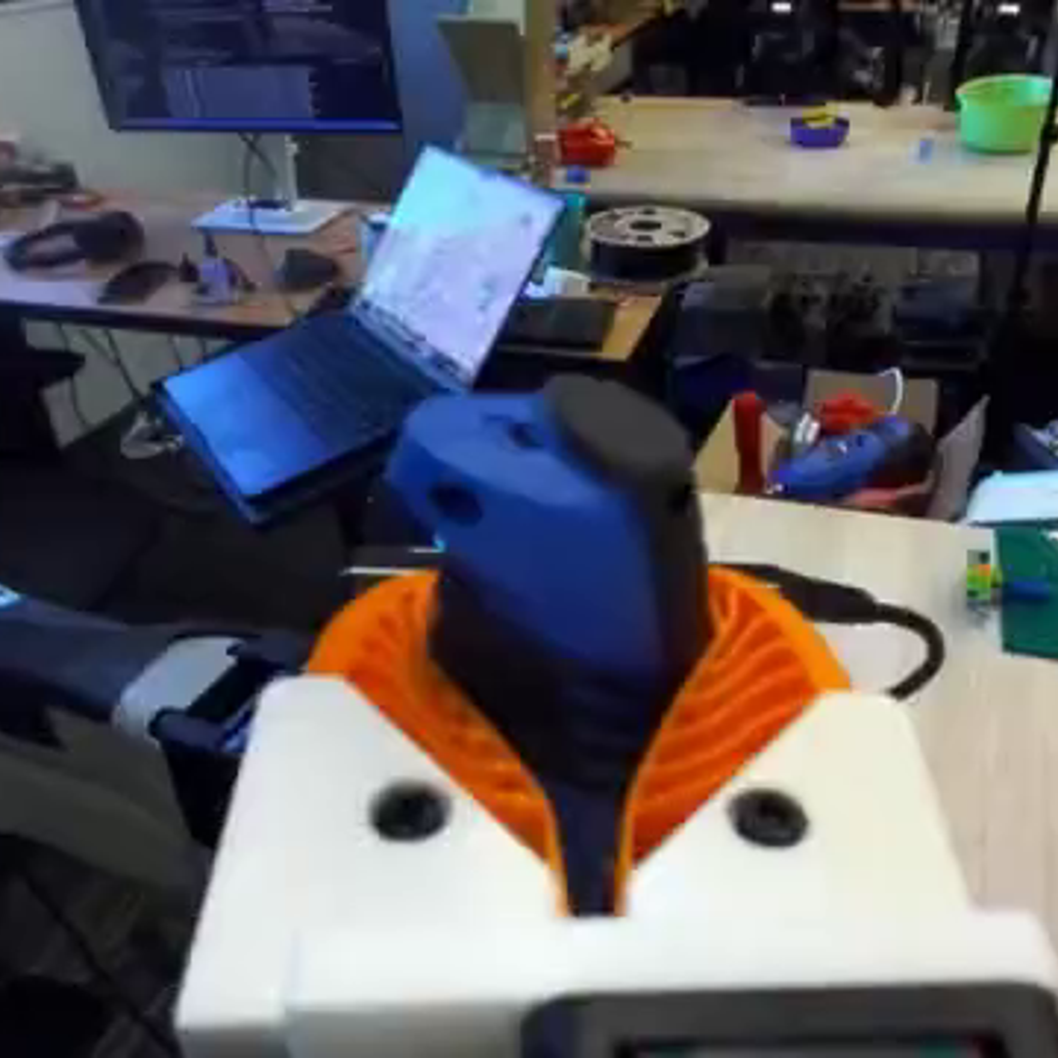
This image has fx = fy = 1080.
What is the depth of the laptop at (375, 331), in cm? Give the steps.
Real span ≈ 42.1 cm
Endpoints: (215, 474), (536, 189)
Span in pixels = √((536 - 215)² + (474 - 189)²) = 429 px
Depth = focal length × real span / span in pixels = 1080 × 42.1 / 429 = 106.0 cm
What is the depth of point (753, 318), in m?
2.161
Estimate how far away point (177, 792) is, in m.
0.408
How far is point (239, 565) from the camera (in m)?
2.344
